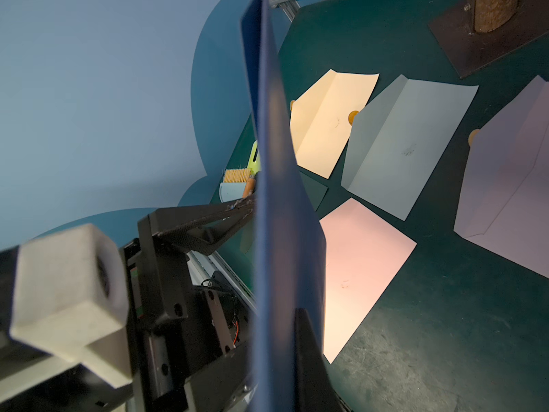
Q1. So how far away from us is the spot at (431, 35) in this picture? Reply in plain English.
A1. Around 39.4 centimeters.

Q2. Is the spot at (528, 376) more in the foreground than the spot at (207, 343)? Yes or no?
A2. no

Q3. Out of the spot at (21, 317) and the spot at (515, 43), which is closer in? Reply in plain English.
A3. The spot at (21, 317) is nearer.

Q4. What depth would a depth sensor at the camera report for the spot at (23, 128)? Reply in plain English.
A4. Approximately 47.9 centimeters.

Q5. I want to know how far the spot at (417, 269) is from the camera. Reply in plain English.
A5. I'd estimate 32.9 centimeters.

